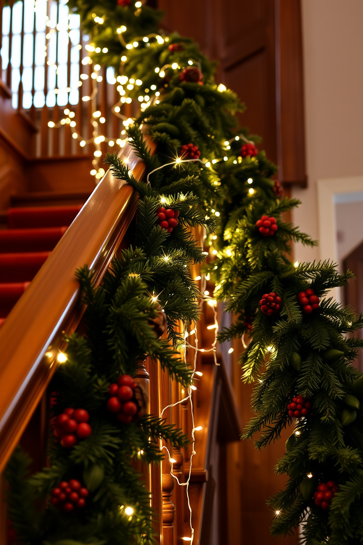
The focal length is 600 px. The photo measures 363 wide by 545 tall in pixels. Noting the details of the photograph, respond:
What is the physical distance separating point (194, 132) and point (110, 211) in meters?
0.67

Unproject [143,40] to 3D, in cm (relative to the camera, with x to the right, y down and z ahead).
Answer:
(-17, -103, 268)

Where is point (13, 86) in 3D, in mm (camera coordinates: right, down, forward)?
(-1479, -1644, 5357)

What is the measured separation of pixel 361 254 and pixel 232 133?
341cm

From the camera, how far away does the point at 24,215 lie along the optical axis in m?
3.01

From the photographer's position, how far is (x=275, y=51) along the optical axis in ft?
12.6

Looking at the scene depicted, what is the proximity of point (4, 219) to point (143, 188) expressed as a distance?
1.99m

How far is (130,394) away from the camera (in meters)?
0.94

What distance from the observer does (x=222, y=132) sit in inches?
78.2

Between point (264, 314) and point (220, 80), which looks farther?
point (220, 80)

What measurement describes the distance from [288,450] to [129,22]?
7.11 ft

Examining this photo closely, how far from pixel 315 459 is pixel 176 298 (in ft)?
1.54

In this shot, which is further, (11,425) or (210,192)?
(210,192)

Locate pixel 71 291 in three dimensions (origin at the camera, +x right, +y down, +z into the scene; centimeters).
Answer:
(-17, 3, 96)

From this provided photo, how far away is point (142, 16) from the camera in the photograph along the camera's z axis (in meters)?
2.81

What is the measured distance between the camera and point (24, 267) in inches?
101

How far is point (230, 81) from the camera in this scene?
398cm

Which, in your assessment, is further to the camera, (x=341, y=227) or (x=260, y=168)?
(x=341, y=227)

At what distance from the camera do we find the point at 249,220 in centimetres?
180

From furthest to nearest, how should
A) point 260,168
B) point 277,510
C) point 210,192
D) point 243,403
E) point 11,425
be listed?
point 243,403
point 260,168
point 210,192
point 277,510
point 11,425

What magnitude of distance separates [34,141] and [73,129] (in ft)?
3.14

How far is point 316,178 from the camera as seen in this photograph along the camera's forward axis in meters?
3.94

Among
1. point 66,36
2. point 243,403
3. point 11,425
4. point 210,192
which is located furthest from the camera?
point 66,36
